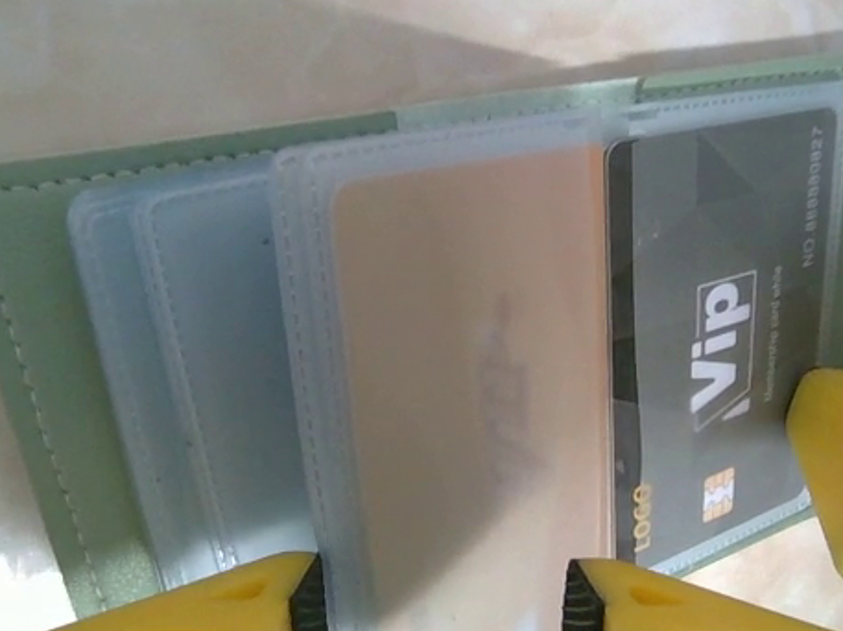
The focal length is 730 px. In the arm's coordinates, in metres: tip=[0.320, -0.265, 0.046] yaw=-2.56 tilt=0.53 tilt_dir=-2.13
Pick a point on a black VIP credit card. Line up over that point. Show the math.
Black VIP credit card: pixel (716, 209)
Going straight down, the gripper lands at: (418, 556)
Offset right in the image ≈ 0.064 m
Offset up in the image ≈ 0.045 m
Image right, in the arm's axes = (cos(yaw), sin(yaw)) = (cos(-2.56), sin(-2.56)) = (-0.836, -0.549)
Image up, in the arm's axes = (-sin(yaw), cos(yaw)) = (0.549, -0.836)
Move = offset right × image right + offset up × image up = 0.064 × (-0.836, -0.549) + 0.045 × (0.549, -0.836) = (-0.029, -0.073) m
Target = tip + move = (0.320, -0.265) + (-0.029, -0.073) = (0.291, -0.338) m
Distance to move = √((-0.029)² + (-0.073)²) = 0.079 m
Lined up already (within 0.02 m)? 0.079 ≥ 0.02, so no
